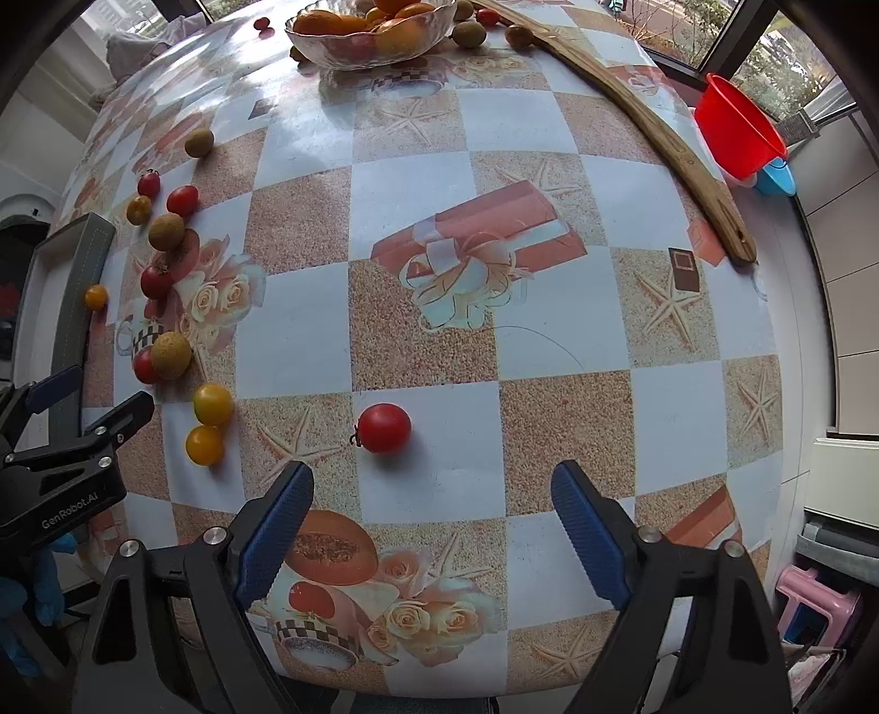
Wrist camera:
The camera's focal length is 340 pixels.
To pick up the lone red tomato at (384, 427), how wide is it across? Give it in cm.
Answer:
2.2 centimeters.
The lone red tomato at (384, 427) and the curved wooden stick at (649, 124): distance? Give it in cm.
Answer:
24.4 centimeters.
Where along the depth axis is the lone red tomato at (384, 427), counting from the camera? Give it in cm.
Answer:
13.2 centimeters.
